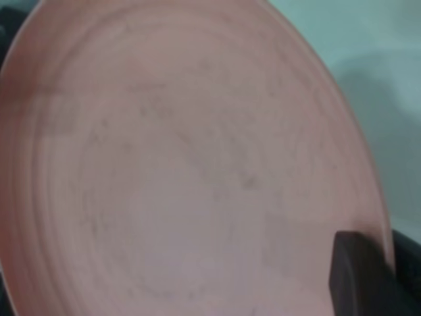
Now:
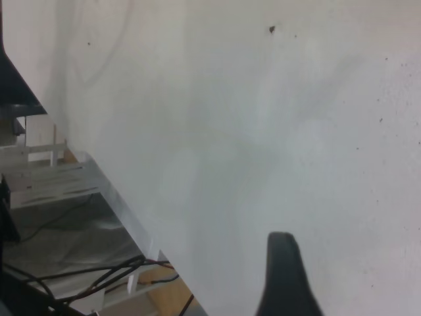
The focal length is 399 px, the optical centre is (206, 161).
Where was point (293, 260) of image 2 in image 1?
on the gripper
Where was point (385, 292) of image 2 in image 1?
out of view
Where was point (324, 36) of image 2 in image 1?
out of view
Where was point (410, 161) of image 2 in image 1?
out of view
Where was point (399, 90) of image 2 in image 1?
out of view
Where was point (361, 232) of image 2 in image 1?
out of view
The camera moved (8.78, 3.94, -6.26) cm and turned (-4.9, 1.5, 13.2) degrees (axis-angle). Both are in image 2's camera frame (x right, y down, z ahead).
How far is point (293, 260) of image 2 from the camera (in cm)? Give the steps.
Match in image 1: it moves with the camera, so can't triangulate
Depth by eye ≈ 10.5 cm
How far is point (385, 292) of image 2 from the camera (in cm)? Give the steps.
Match in image 1: out of view, so can't triangulate
Depth by eye ≈ 21.1 cm
